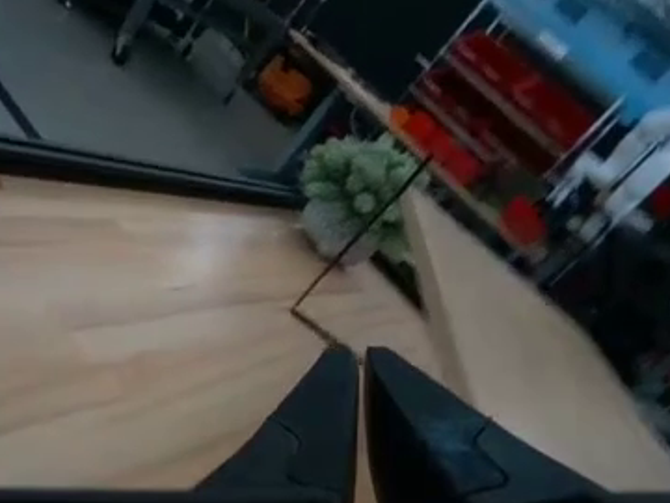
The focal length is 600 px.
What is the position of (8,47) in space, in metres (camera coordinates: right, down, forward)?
(-1.556, -0.970, 2.825)

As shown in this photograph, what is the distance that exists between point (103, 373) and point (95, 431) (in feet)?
0.132

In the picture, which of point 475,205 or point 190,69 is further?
point 190,69

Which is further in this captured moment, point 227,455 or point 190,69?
point 190,69

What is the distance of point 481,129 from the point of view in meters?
4.601

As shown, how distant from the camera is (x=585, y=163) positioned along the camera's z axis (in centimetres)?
284.0

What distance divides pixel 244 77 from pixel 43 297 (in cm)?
503.7

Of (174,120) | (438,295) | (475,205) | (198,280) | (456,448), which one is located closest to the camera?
(456,448)

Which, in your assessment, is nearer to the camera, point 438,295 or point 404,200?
point 438,295

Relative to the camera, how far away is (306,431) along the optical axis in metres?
0.071

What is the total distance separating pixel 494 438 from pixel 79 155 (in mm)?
440

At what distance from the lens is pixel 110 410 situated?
0.294 m

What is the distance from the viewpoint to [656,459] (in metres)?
0.335

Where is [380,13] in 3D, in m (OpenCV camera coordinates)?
(0.335, -1.771, 4.578)

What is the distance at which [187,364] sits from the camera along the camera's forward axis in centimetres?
36.5

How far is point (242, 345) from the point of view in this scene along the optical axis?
0.427m

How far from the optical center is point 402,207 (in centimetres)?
44.7

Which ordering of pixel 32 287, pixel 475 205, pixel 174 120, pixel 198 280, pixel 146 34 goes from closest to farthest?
pixel 32 287
pixel 198 280
pixel 475 205
pixel 174 120
pixel 146 34

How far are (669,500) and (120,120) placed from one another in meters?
3.339

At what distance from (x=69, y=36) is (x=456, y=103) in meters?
2.720

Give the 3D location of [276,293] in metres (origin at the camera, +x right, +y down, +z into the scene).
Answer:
(-0.052, 0.037, 0.532)

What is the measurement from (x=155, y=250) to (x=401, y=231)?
0.956 feet

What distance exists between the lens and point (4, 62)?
8.810 feet
